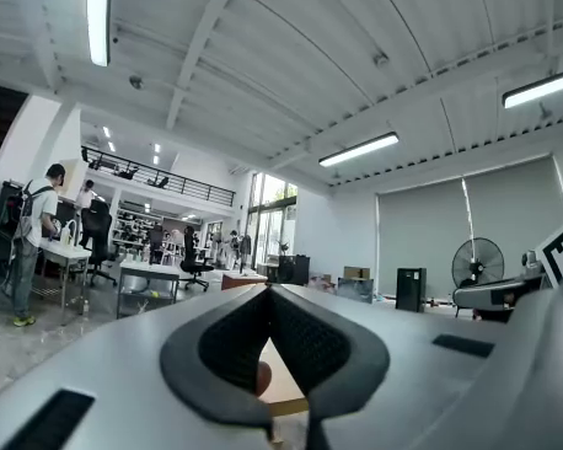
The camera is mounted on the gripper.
(1) Looking at this photo, what's the depth of pixel x=185, y=260? Reply in plain English.
Solution: In camera coordinates, pixel x=185, y=260 has a depth of 3.23 m.
(2) Looking at this photo, what's the depth of pixel x=251, y=94? Reply in plain English.
Solution: In camera coordinates, pixel x=251, y=94 has a depth of 1.81 m.
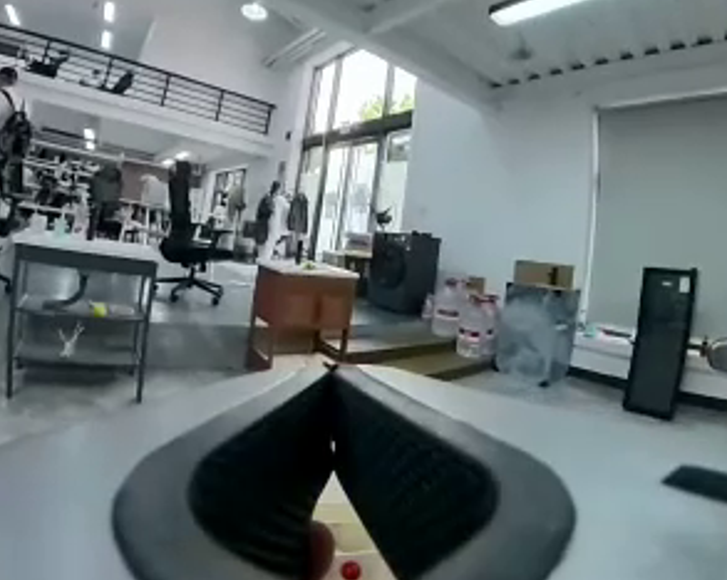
(3) Looking at this photo, what's the depth of pixel x=259, y=291? Reply in plain English.
Solution: In camera coordinates, pixel x=259, y=291 has a depth of 2.51 m.
(4) Looking at this photo, what's the depth of pixel x=117, y=298? Reply in plain English.
Solution: In camera coordinates, pixel x=117, y=298 has a depth of 2.28 m.
